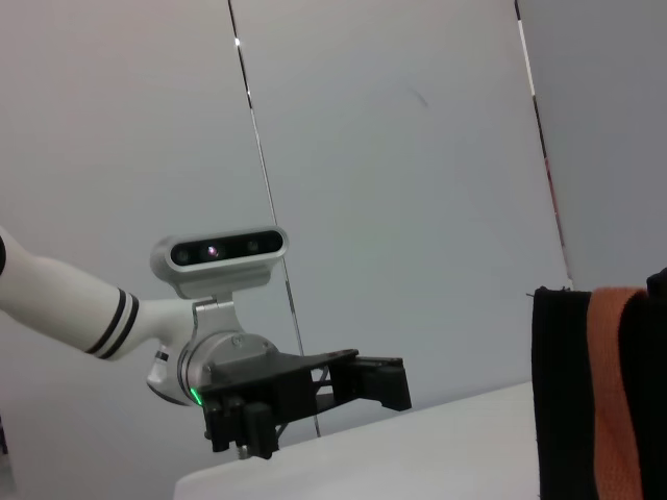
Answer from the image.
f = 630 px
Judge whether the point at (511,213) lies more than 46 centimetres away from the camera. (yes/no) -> yes
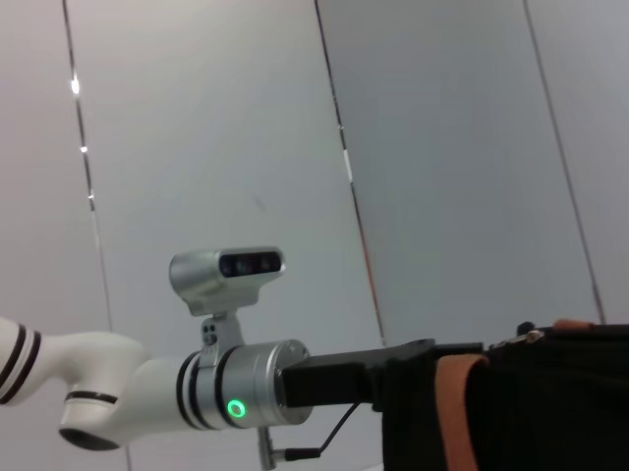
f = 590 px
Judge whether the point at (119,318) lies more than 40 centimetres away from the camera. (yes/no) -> yes
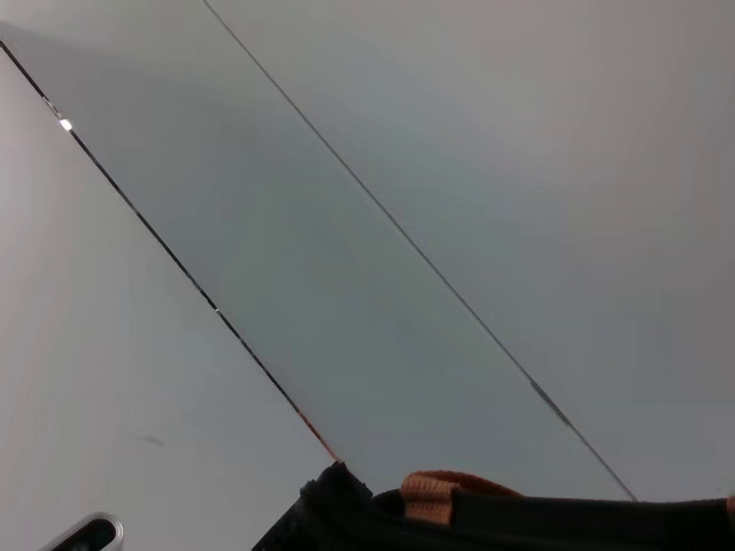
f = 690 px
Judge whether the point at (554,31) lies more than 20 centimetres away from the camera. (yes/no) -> yes
